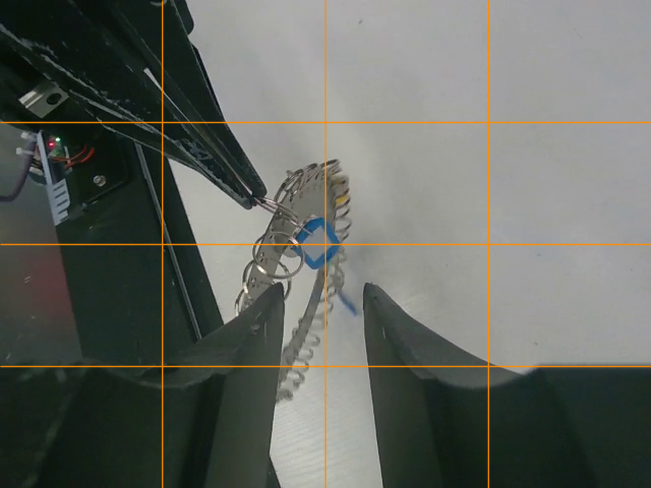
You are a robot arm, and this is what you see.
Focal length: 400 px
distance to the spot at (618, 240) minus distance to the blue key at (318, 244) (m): 0.149
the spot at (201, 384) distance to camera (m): 0.062
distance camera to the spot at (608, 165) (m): 0.354
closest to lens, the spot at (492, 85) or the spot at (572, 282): spot at (572, 282)
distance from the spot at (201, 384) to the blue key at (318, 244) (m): 0.130
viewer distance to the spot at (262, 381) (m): 0.100
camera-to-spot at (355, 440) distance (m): 0.351
